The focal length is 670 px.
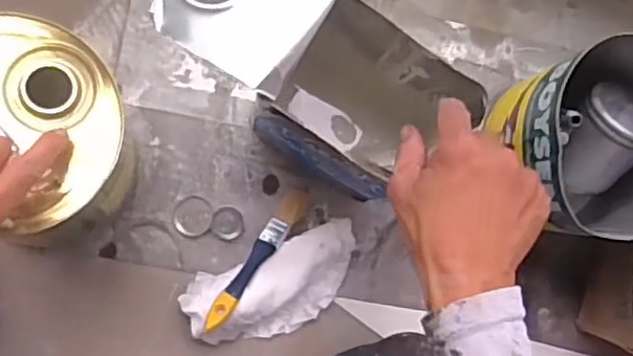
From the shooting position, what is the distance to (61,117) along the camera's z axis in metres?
0.492

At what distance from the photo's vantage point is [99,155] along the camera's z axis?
1.629 feet

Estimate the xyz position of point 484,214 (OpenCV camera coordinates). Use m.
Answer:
(0.099, 0.021, 0.396)

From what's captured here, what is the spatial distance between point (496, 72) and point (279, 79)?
0.354m

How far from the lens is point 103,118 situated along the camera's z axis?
49.7 centimetres

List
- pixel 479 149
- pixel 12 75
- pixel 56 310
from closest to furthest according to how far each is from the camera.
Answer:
pixel 479 149 < pixel 12 75 < pixel 56 310

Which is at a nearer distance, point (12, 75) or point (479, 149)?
point (479, 149)

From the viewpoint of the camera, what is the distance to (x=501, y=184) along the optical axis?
395mm

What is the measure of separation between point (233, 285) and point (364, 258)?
15.0 cm

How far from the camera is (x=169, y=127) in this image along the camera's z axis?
71.7 centimetres

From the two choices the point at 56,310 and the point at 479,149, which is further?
the point at 56,310

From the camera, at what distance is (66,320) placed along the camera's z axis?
0.694 meters

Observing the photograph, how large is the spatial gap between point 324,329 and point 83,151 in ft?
1.116

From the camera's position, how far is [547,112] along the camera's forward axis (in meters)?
0.574

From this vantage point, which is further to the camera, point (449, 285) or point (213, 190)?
point (213, 190)

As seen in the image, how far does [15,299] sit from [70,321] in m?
0.060

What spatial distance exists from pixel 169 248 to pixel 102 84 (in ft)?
0.831

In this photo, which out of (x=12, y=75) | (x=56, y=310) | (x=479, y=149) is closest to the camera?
(x=479, y=149)

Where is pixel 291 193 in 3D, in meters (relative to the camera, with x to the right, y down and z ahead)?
(-0.027, 0.016, 0.722)

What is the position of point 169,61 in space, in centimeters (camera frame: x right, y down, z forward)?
(-15.8, -12.5, 72.0)

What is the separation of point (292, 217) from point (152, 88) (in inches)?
8.06

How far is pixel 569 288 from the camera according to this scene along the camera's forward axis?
0.758 meters

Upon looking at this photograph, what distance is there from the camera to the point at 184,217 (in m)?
0.709
